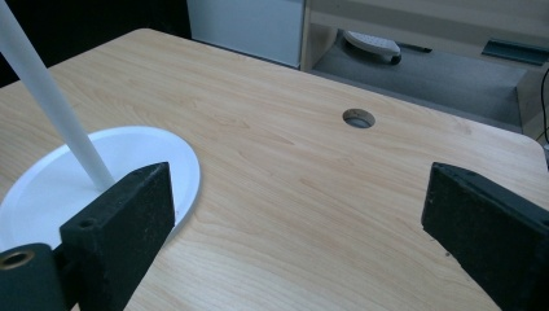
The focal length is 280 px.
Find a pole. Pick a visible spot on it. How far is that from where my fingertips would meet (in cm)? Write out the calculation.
Where the fingertips would meet: pixel (296, 171), depth ≈ 11.2 cm
Pole: pixel (51, 103), depth ≈ 22.9 cm
Ahead = object depth - fingertip depth = 22.9 - 11.2 = 11.7 cm
Right of the fingertips ≈ -19.2 cm
Down from the fingertips ≈ -4.9 cm
Total distance = sqrt(ahead^2 + right^2 + down^2) = sqrt(11.7^2 + (-19.2)^2 + (-4.9)^2) = 23.0 cm
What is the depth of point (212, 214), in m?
0.305
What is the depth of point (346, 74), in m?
1.649
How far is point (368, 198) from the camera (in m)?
0.324
